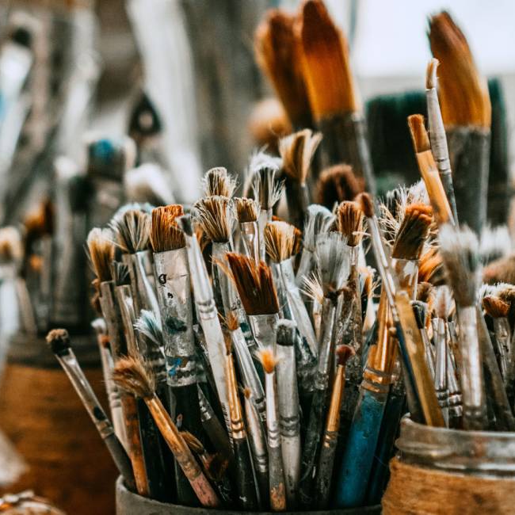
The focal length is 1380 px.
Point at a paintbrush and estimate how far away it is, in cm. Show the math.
Location: (404, 307)
Opposite edges: (368, 194), (429, 423)
Apparent size = √((429 - 368)² + (423 - 194)²) = 237 px
Real size ≈ 8.9 cm
Depth = focal length · real size / apparent size = 1380 · 8.9 / 237 = 51.8 cm
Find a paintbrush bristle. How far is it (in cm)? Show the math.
Location: (283, 64)
Opposite edges: (268, 11), (301, 125)
Apparent size = √((301 - 268)² + (125 - 11)²) = 119 px
Real size ≈ 6.1 cm
Depth = focal length · real size / apparent size = 1380 · 6.1 / 119 = 70.7 cm
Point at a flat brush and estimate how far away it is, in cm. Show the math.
Location: (464, 120)
Opposite edges: (446, 13), (477, 231)
Apparent size = √((477 - 446)² + (231 - 13)²) = 220 px
Real size ≈ 10.3 cm
Depth = focal length · real size / apparent size = 1380 · 10.3 / 220 = 64.6 cm
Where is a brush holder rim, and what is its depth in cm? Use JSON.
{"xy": [503, 450], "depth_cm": 49.6}
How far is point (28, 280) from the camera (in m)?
0.811
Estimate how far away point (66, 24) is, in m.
1.080
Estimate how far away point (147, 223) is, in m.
0.572
